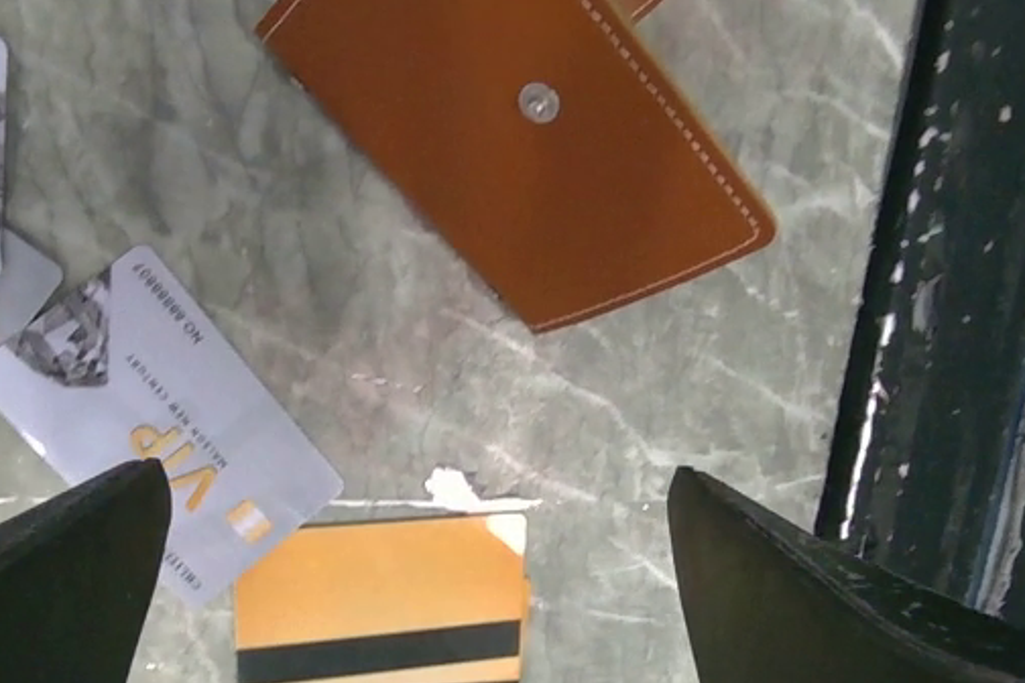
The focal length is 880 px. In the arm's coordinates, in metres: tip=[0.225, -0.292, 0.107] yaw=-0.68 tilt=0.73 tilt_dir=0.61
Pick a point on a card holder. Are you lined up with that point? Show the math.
Card holder: pixel (444, 27)
Spot straight below the gripper: (347, 380)
Error right in the image ~ 0.015 m
Error up in the image ~ 0.083 m
Image right, in the arm's axes = (cos(yaw), sin(yaw)) = (cos(-0.68), sin(-0.68)) = (0.778, -0.629)
Image up, in the arm's axes = (-sin(yaw), cos(yaw)) = (0.629, 0.778)
Move = error right * image right + error up * image up = 0.015 * (0.778, -0.629) + 0.083 * (0.629, 0.778) = (0.064, 0.055) m
New position = tip + move = (0.225, -0.292) + (0.064, 0.055) = (0.289, -0.237) m
Length of the move = sqrt(0.064**2 + 0.055**2) = 0.084 m
Lined up (within 0.02 m)? 0.084 >= 0.02, so no
